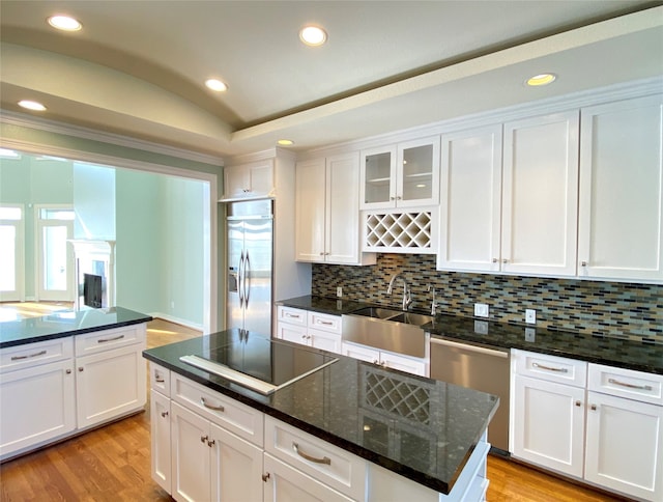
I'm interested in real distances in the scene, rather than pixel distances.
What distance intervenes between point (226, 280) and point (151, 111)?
1.97 m

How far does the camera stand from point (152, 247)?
6664 mm

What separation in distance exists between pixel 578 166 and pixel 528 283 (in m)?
0.91

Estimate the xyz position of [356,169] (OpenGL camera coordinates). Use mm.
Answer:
(246, 789, -3188)

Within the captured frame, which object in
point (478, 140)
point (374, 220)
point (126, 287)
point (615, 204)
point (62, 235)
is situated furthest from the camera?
point (62, 235)

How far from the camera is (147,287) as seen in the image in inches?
257

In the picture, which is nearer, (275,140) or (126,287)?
(275,140)

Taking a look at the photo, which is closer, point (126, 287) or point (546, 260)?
point (546, 260)

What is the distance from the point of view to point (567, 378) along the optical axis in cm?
201

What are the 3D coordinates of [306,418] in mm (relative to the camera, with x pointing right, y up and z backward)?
(-91, -601, -1181)

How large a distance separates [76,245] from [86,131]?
494 centimetres

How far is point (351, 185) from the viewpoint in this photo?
323 cm

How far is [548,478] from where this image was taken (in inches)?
84.3

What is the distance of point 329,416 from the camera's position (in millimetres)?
1195

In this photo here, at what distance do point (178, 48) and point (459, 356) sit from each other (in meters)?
2.85

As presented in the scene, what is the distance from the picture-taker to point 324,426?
3.68 ft

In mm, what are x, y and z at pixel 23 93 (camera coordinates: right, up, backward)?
(-2014, 1025, -2146)

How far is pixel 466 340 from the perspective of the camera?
232 centimetres

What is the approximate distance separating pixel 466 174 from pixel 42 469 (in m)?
3.66

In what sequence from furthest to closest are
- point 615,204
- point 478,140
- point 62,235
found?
point 62,235 → point 478,140 → point 615,204

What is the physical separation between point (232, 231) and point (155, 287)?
3.83 meters

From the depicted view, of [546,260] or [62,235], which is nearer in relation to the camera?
[546,260]

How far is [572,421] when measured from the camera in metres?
2.01
